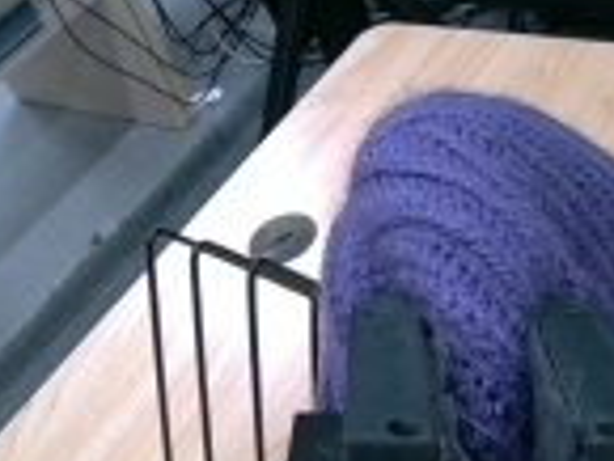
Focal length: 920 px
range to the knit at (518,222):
4.6 in
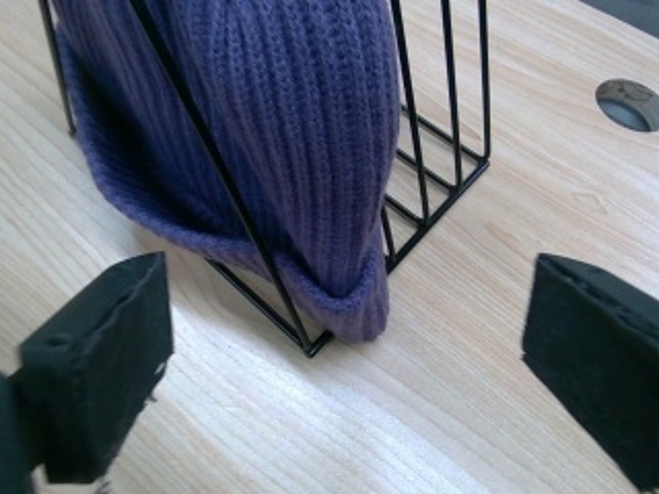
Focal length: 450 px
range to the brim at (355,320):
6.6 in
